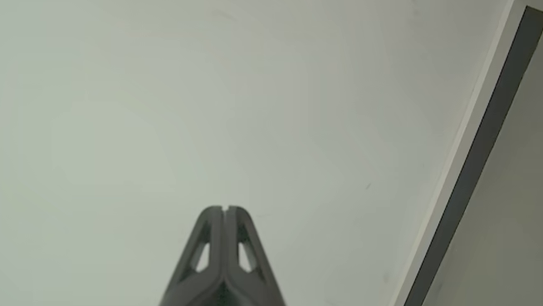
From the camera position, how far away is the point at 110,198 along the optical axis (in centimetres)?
67.3

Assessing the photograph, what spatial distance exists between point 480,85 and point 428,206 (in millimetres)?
229

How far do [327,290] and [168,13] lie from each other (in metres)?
0.598

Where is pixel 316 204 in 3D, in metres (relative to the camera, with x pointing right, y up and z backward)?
(0.076, -0.094, -0.745)

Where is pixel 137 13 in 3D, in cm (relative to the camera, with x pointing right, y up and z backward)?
(-19.0, 19.4, -57.1)

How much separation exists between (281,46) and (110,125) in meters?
0.291

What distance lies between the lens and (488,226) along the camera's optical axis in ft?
2.420

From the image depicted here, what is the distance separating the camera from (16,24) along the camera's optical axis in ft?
1.798

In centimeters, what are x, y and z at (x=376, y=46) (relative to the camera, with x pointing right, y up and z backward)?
(15.1, 15.8, -64.7)

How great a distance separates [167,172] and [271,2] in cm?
30.7

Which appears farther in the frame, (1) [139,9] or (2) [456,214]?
(2) [456,214]

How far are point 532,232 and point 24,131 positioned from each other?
2.625ft

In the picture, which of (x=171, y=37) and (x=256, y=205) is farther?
(x=256, y=205)

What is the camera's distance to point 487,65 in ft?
2.232

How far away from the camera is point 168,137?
64.8 cm

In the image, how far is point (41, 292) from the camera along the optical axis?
72.6 cm

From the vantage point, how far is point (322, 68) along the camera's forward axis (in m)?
0.646

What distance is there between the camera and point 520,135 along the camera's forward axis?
0.696 metres

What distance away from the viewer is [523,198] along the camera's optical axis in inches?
26.63

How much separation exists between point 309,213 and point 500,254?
0.322 meters

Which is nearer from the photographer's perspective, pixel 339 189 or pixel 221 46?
pixel 221 46
